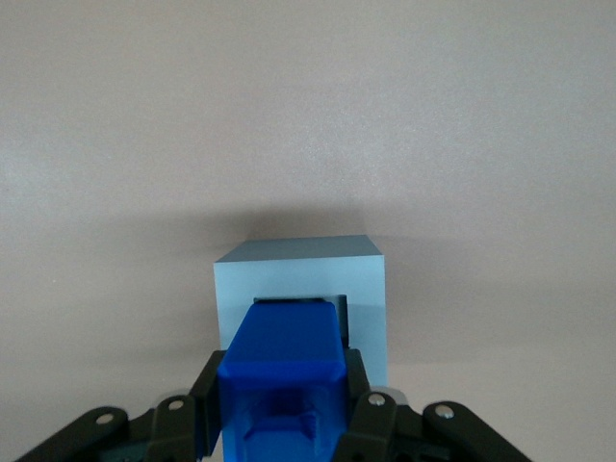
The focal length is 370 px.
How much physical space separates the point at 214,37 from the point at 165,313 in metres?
0.202

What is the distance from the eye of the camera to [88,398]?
29.0 centimetres

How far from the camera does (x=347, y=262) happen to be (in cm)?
19.5

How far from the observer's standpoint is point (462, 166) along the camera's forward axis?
0.850 feet

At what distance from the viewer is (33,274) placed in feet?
0.911

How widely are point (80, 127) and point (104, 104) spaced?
0.080 ft

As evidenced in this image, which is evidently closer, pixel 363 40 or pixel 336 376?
pixel 336 376

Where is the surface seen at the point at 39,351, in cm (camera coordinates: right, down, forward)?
(-21.2, 9.4, 28.6)

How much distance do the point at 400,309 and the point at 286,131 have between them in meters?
0.153

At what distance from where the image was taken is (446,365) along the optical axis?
279 mm

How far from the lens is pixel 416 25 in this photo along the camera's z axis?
9.73 inches

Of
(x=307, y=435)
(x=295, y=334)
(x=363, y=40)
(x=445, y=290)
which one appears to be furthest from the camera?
(x=445, y=290)

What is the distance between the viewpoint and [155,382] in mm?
287

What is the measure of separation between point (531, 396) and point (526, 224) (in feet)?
0.435

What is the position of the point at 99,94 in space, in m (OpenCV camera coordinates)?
(-0.150, -0.096, 0.259)

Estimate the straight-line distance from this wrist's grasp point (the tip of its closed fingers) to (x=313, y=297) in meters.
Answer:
0.049

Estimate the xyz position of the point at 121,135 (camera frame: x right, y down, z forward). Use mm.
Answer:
(-136, -69, 262)

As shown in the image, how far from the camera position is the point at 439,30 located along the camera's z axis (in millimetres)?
247

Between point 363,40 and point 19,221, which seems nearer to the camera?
point 363,40

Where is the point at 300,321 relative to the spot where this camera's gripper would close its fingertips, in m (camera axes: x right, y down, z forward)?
(0.005, -0.013, 0.010)

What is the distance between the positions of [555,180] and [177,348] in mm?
303

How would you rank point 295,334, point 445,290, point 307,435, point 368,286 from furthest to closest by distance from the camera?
point 445,290, point 368,286, point 295,334, point 307,435

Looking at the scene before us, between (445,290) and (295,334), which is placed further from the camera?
(445,290)

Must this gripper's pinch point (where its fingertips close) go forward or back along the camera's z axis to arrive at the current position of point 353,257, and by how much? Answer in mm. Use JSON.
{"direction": "forward", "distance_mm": 40}

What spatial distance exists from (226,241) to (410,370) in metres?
0.169

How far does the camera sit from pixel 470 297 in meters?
0.272

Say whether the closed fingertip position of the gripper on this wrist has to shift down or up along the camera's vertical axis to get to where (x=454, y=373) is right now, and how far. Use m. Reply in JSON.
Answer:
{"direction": "down", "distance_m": 0.055}
